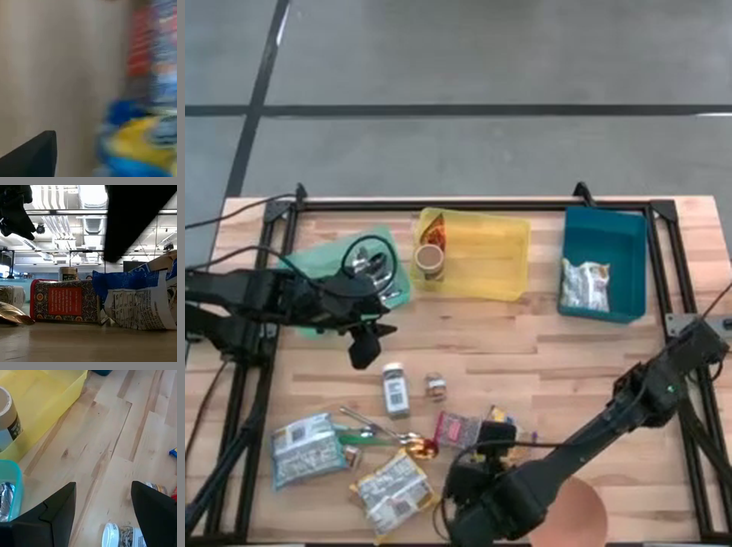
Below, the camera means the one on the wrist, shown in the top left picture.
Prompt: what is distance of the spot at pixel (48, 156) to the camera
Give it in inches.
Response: Roughly 3.6 inches.

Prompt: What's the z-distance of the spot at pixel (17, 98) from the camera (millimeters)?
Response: Roughly 159 millimeters.

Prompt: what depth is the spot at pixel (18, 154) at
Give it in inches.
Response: Roughly 3.3 inches.

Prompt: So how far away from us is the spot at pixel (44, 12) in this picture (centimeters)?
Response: Roughly 16.4 centimeters.

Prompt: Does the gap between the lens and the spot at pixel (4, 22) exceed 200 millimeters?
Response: No.

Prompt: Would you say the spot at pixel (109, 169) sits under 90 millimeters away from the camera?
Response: No.

